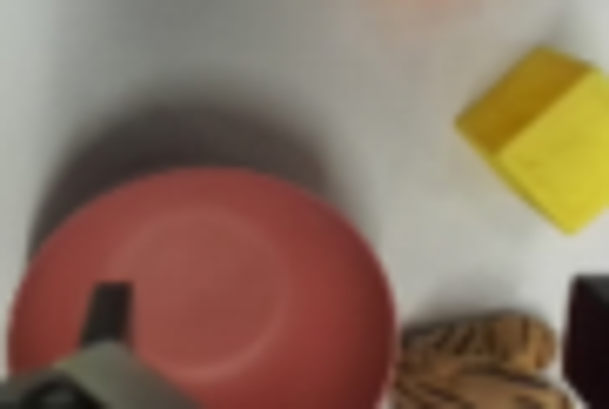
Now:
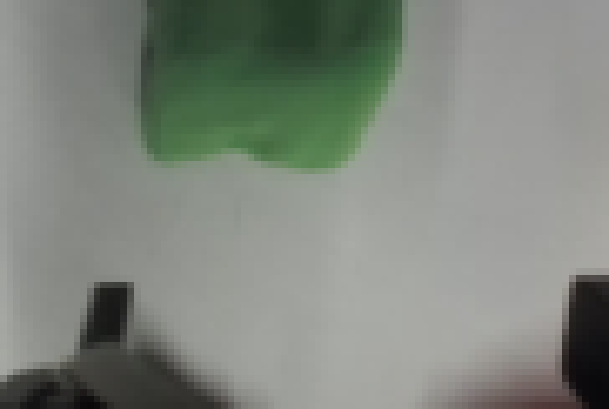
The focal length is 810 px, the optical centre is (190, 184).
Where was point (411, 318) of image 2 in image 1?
[62, 48]
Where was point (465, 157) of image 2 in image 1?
out of view
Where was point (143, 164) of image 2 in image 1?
out of view
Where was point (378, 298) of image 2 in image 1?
[32, 23]
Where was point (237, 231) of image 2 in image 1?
out of view
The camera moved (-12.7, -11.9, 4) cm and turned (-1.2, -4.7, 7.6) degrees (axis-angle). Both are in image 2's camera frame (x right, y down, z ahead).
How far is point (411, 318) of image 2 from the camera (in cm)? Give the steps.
In image 1: (62, 48)
Lens distortion: small
With the camera's turn undone = (62, 48) rotated by (1.2, 4.7, -7.6) degrees = (111, 46)
Disparity in x = 111 − 411 = -300 px
Pixels from centre = 111 − 190 = -79 px
Depth = (focal length × move right − pixels from centre × move ahead) / disparity = (810 × (-12.7) − (-79) × 4) / (-300) = (-10287 − (-316)) / (-300) = -9971 / (-300) = 33.2 cm
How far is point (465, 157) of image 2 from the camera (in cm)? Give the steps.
In image 1: out of view, so can't triangulate
Depth by eye ≈ 31.2 cm
